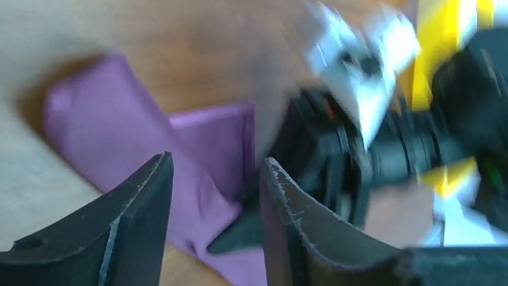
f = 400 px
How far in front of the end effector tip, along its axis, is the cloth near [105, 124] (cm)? 5.8
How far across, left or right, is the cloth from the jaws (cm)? 6.5 to the left
